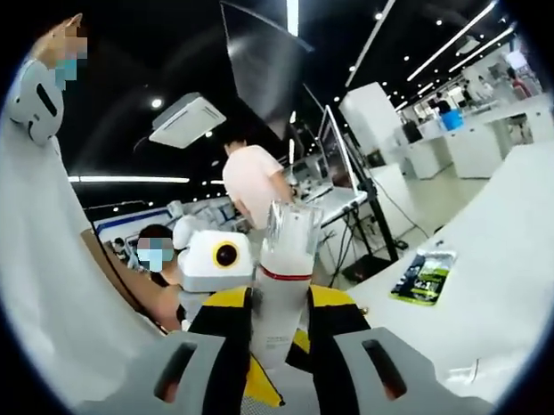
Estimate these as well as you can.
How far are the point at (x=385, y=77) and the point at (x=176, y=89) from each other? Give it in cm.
485.9 centimeters
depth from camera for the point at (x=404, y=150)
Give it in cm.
312.5 centimeters
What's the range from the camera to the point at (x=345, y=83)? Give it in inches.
140.1 inches
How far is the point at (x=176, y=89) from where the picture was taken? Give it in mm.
1752 millimeters
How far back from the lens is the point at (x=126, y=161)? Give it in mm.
2356 millimeters
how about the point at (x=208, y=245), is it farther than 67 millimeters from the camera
yes
